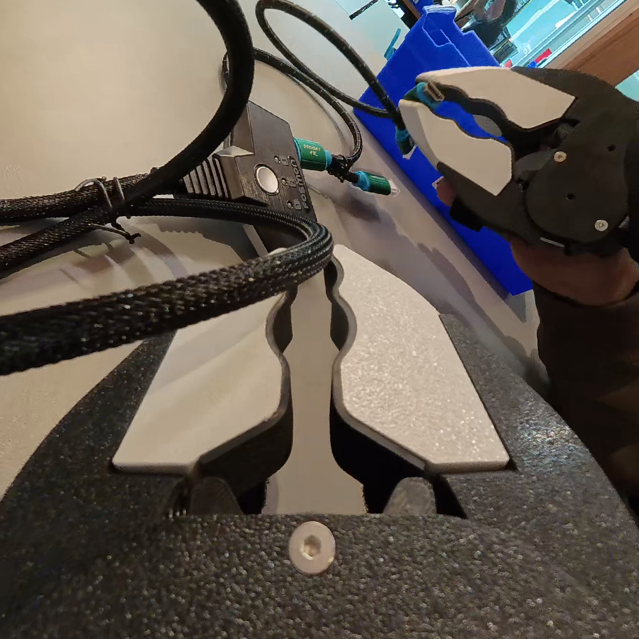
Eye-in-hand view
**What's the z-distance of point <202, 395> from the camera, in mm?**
From where the picture was taken, point <202, 395> is about 76 mm away.

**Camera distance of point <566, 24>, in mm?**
The camera sees point <566, 24> at a depth of 4520 mm.

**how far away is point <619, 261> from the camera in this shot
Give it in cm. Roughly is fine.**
The camera is separated from point <619, 261> by 23 cm.

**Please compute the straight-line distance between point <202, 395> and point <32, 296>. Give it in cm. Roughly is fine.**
The straight-line distance between point <202, 395> and point <32, 296> is 10 cm.

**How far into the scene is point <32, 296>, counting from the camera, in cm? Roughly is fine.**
The distance from the camera to point <32, 296> is 13 cm.

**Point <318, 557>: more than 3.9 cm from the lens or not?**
yes

